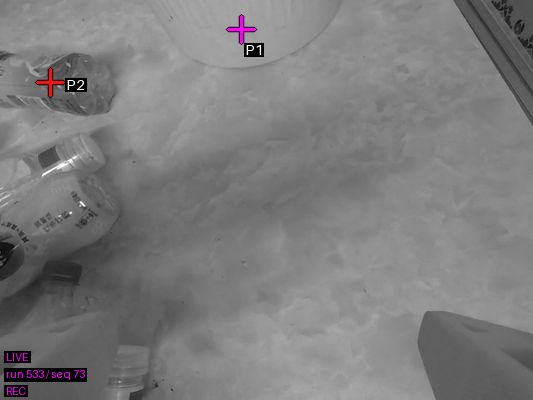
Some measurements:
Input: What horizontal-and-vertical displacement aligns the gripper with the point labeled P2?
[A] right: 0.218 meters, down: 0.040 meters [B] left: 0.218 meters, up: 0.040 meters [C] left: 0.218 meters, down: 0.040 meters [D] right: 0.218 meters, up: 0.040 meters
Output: [B]
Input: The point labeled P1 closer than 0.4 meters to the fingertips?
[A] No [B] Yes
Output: [B]
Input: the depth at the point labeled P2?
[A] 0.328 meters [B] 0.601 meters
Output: [A]
